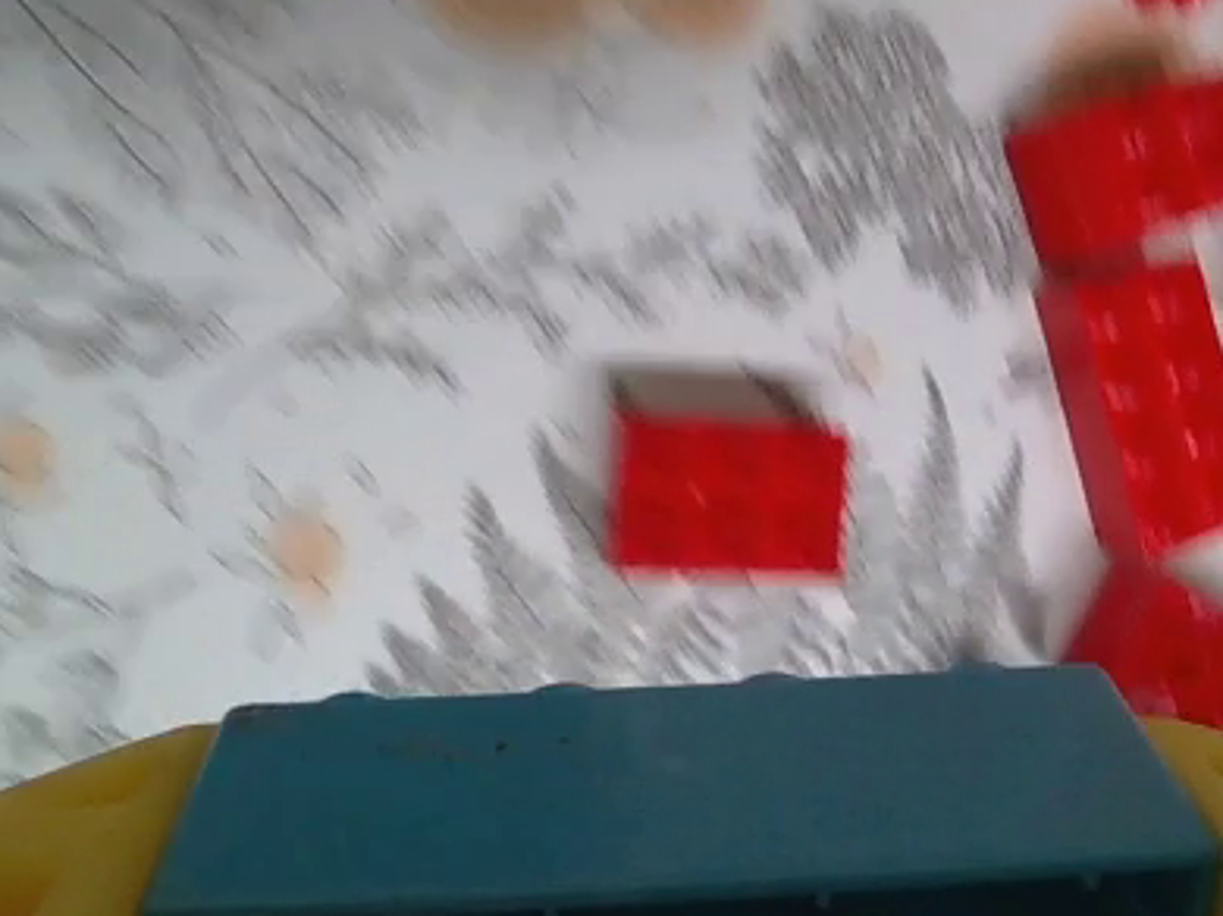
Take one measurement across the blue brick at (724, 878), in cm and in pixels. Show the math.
Real size ≈ 6.3 cm
Edges: (155, 878), (1215, 878)
Size in the image = 1215 - 155 = 1060 px
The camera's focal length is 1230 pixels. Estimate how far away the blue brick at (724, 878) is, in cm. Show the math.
Distance = focal length × real size / size in the image = 1230 × 6.3 / 1060 = 7.3 cm
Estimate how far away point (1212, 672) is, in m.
0.27
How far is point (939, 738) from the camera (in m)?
0.08
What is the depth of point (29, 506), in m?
0.24
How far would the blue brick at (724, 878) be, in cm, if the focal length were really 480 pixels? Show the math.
Distance = focal length × real size / size in the image = 480 × 6.3 / 1060 = 2.9 cm
